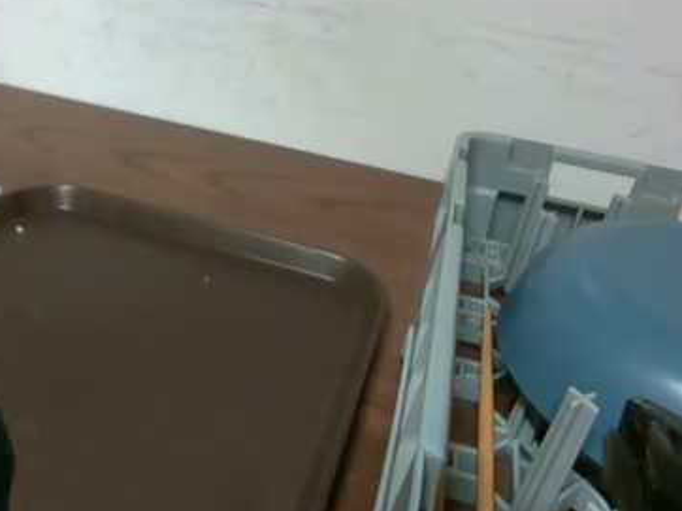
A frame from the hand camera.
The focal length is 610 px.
Input: In a straight line, how far is the chopstick at column 487, row 355 from the fingertips? [centimetres] Reply in plain English.
Output: The gap is 26.4 centimeters.
